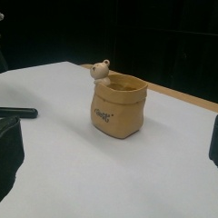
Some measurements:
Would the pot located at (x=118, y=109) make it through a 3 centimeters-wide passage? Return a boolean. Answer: false
